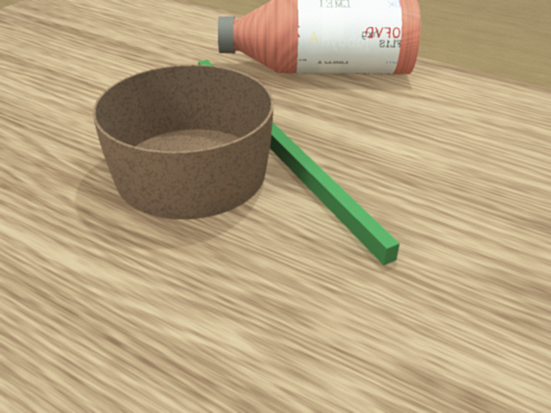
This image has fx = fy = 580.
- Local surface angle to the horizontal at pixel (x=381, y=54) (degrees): 85
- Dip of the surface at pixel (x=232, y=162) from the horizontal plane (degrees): 86
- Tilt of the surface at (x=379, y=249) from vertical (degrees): 0
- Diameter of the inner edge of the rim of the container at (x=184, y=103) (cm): 10.5
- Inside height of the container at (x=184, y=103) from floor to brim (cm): 4.8
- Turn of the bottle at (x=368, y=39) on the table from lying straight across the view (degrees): 0
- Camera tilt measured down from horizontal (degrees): 39
